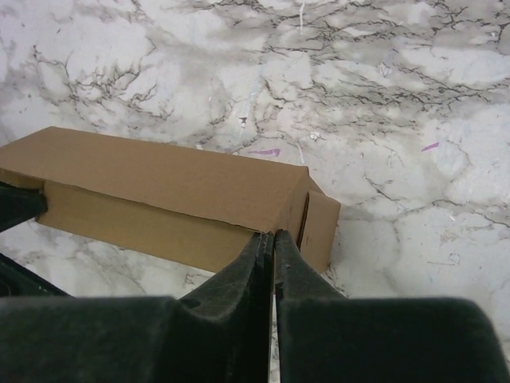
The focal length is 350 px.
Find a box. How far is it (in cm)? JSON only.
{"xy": [176, 203], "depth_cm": 15.9}
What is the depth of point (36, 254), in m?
0.349
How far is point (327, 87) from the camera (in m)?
0.263
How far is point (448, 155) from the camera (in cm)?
23.4
